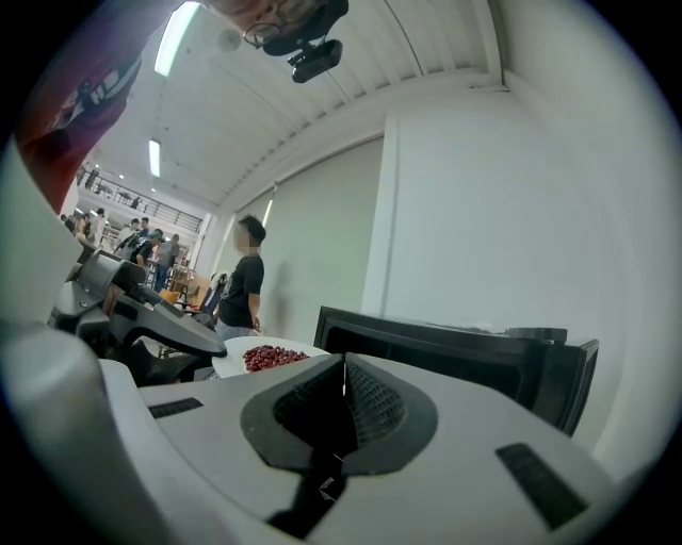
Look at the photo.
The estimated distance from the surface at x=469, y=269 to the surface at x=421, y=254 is 18.4 cm.
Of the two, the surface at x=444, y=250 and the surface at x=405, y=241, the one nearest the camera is the surface at x=444, y=250.
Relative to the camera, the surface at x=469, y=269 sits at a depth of 46.8 cm.
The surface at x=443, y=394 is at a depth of 5.2 cm.
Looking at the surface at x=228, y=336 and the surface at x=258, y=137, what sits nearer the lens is the surface at x=228, y=336.
